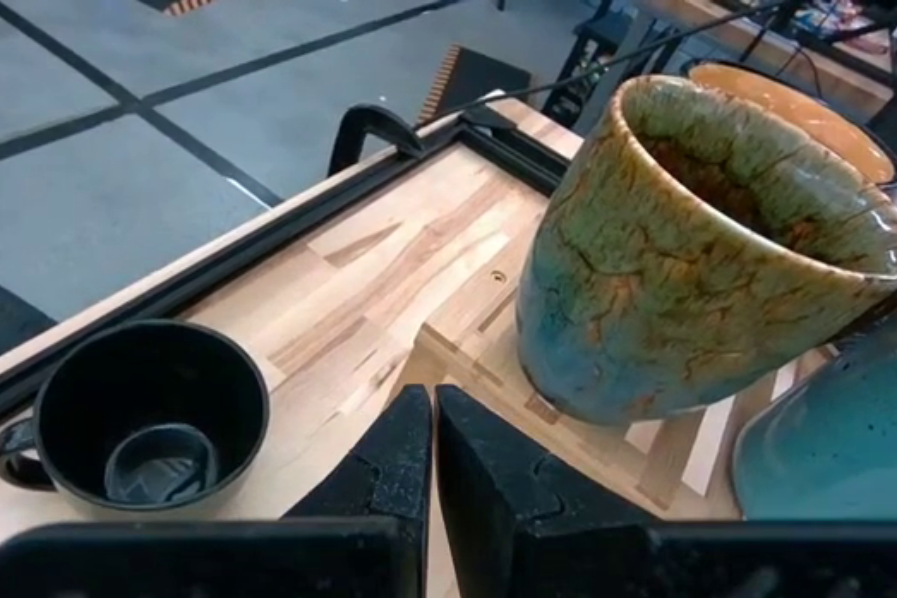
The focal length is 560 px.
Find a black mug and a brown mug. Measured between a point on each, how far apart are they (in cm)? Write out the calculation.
Black mug: at (144, 420), depth: about 35.0 cm
Brown mug: at (693, 249), depth: about 15.2 cm
Offset across the image: about 25.0 cm
Depth offset = 35.0 - 15.2 = 19.8 cm
Straight-line distance = sqrt(offset across the image^2 + depth offset^2) = sqrt(25.0^2 + 19.8^2) = 31.9 cm
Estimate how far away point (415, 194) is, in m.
0.615
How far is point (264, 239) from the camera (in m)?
0.494
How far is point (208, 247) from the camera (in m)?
0.465
